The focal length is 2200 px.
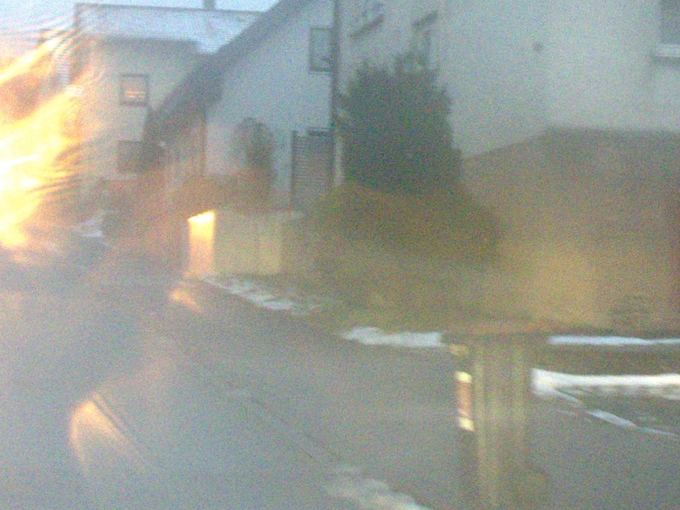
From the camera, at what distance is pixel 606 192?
2643cm

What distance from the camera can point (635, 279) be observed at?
26509 mm

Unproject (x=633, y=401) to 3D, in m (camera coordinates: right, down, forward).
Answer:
(2.60, 1.29, 19.56)

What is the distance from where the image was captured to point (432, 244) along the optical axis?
26602 millimetres

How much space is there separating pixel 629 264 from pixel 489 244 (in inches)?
70.7

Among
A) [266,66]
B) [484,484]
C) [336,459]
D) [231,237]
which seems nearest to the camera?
[484,484]

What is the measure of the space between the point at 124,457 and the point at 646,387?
6.74 meters

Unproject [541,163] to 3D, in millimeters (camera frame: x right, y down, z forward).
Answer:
(2478, -1127, 27185)

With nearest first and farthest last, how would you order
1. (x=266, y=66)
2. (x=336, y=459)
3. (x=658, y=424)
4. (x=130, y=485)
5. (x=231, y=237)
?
(x=130, y=485)
(x=336, y=459)
(x=658, y=424)
(x=231, y=237)
(x=266, y=66)

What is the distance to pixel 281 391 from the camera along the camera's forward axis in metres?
20.1

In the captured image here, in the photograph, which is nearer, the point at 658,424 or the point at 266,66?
the point at 658,424

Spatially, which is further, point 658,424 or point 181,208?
point 181,208

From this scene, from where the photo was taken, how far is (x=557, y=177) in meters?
26.6

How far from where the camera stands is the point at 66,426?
53.3ft

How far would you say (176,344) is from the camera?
83.8 ft

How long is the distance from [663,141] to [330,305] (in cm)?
632

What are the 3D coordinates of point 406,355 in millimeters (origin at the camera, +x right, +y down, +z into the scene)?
(744, 1121, 24649)

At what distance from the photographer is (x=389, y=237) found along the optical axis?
26873 millimetres

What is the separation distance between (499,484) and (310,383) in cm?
920

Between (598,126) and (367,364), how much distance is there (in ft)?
19.2

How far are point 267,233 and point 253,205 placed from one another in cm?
65

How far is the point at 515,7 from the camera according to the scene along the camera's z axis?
94.7 ft
